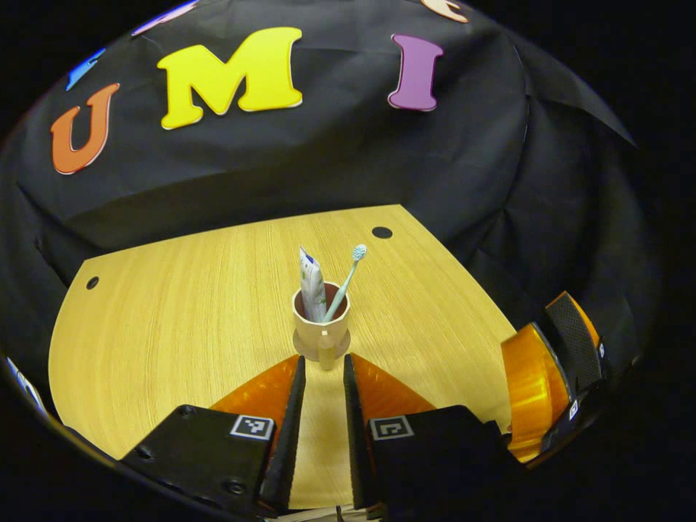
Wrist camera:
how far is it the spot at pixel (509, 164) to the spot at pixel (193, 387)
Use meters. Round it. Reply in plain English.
Around 0.90 metres.
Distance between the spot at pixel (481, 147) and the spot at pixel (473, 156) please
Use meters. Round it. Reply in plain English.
Straight line: 0.04 metres.
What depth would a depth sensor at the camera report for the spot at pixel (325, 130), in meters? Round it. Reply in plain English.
The depth is 0.45 metres.
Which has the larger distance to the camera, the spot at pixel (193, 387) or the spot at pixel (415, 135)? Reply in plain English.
Farther: the spot at pixel (415, 135)
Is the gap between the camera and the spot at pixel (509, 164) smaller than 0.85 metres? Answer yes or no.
Yes
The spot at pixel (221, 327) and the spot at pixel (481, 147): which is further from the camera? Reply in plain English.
The more distant is the spot at pixel (481, 147).
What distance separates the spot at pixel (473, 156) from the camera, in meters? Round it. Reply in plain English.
Looks like 0.50 metres.
